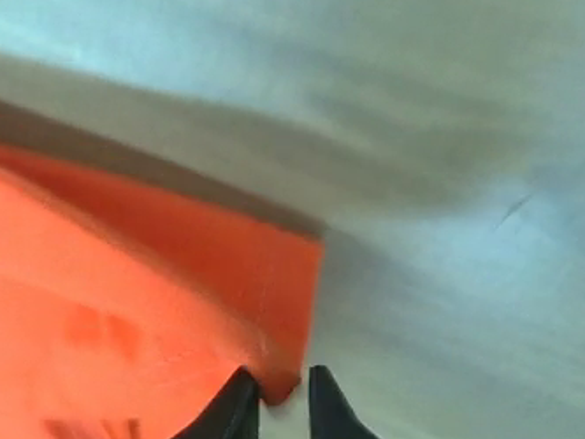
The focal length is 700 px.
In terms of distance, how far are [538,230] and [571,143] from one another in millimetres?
24

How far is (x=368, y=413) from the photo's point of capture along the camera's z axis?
0.212 meters

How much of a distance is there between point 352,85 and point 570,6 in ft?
0.167

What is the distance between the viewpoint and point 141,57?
18.0 centimetres

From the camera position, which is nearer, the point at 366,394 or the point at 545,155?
the point at 545,155

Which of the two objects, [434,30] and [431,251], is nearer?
[434,30]

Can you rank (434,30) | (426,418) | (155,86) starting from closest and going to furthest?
1. (434,30)
2. (155,86)
3. (426,418)

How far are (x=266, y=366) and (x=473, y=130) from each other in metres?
0.078

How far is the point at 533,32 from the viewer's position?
0.515 feet

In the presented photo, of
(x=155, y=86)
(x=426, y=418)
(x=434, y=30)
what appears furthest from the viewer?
(x=426, y=418)

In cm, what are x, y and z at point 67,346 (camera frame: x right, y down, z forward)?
(-6.7, 3.8, 20.7)

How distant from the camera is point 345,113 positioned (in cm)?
17.4

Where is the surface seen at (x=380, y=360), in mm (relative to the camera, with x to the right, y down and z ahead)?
(26, 42, 202)

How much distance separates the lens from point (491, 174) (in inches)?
6.77

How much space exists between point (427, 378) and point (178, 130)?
0.328 ft

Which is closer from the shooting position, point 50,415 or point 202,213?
point 202,213

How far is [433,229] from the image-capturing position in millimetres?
181

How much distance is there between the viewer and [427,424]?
0.208 metres

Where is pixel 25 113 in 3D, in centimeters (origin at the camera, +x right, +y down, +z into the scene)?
(-7.3, -2.9, 19.5)

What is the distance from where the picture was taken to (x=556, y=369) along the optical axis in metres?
0.190

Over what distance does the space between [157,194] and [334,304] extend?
58 mm

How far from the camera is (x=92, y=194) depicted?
0.191 m

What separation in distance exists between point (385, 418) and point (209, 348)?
0.063m
